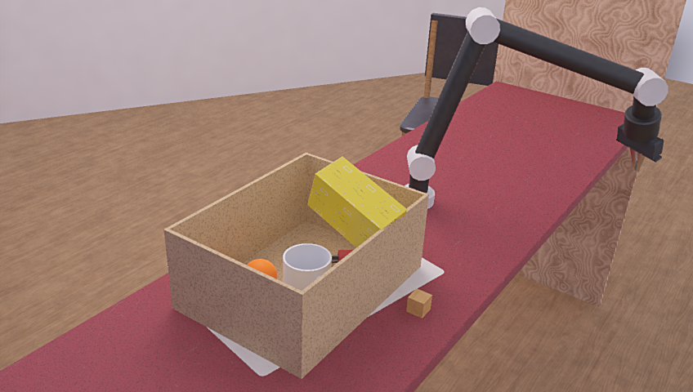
How far away does the cube at pixel (x=419, y=303) sit from the point where this was shot, in meters? Leave out the unit. -> 1.22
How far away does the box at pixel (x=352, y=202) sit from the point where this was shot, in meters? Leave out the unit. -> 1.20
How far away does the surface at (x=176, y=288) sit from the point where this was shot, in meters? Leave out the unit. -> 1.19
How far away does the surface at (x=310, y=249) sit from the point where this was shot, in meters? Leave out the unit. -> 1.24
How far away does the surface at (x=307, y=159) sit from the point where this was shot, in meters? Leave out the unit. -> 1.43
How far away does the surface at (x=314, y=237) sit from the point where this was shot, in meters? Leave out the unit. -> 1.45
Give the 3D distance separating the box at pixel (x=352, y=202) and the cube at pixel (x=419, y=303). Answer in meters. Leave out the unit. -> 0.22
Range to the surface at (x=254, y=385), in meters? Leave out the unit. -> 1.07
